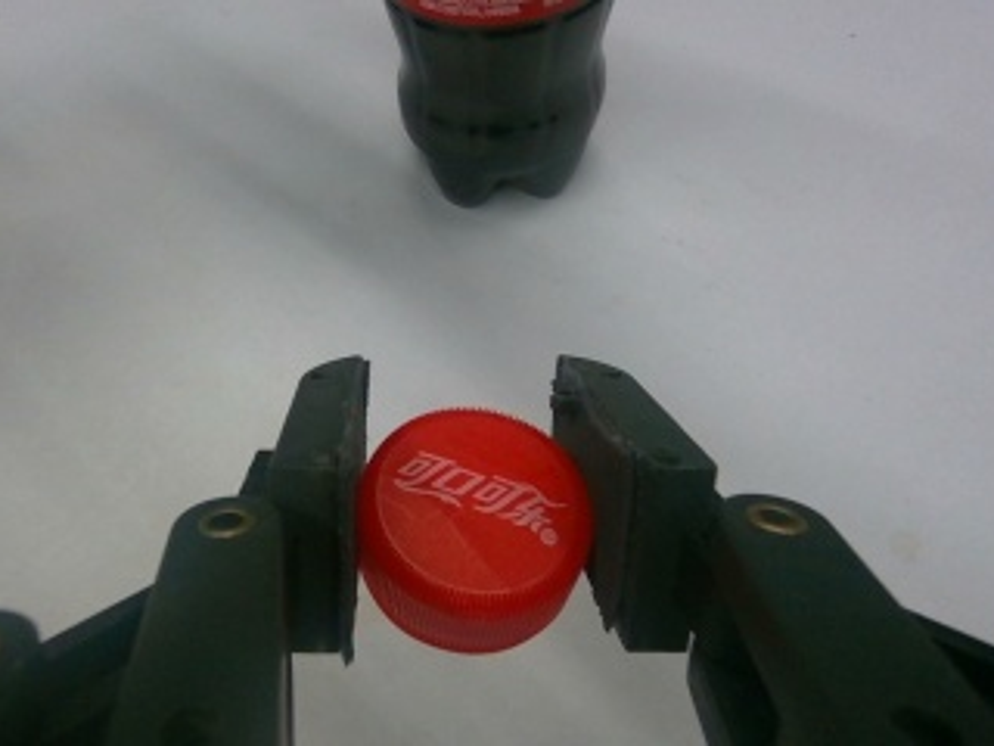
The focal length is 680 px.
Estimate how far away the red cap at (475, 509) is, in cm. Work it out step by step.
Real size: about 3.0 cm
Edges: (475, 411), (475, 654)
Size in pixels = 654 - 411 = 243 px
Depth = focal length * real size / size in pixels = 680 * 3.0 / 243 = 8.4 cm
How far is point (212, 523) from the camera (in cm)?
7.0
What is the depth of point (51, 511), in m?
0.182
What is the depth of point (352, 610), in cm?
8.0
